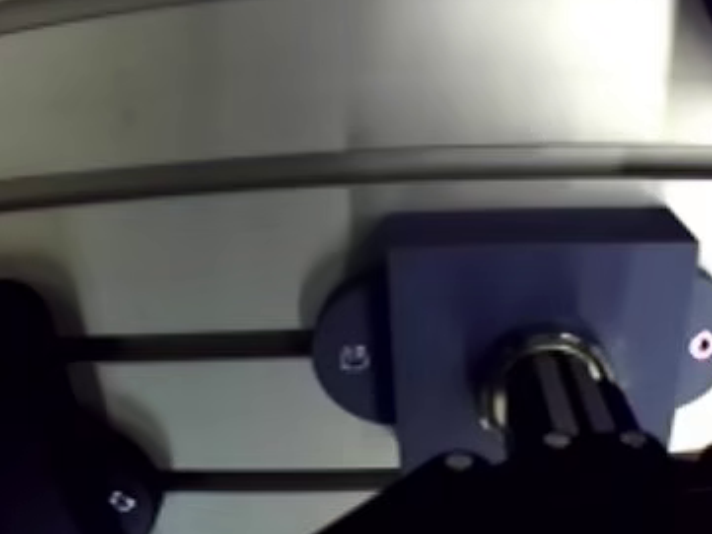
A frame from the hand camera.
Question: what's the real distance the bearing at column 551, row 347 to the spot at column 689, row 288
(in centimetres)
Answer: Roughly 3.9 cm in a straight line.

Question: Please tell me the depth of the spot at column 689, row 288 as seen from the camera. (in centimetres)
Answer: Roughly 17.3 cm from the viewpoint.

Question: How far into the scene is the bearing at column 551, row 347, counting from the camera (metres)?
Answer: It's roughly 0.171 m from the lens.

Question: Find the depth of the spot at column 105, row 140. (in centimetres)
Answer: 19.2 cm from the camera.

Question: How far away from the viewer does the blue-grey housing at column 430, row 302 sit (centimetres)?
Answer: Around 17.8 cm.

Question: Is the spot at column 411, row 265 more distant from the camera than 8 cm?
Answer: Yes.

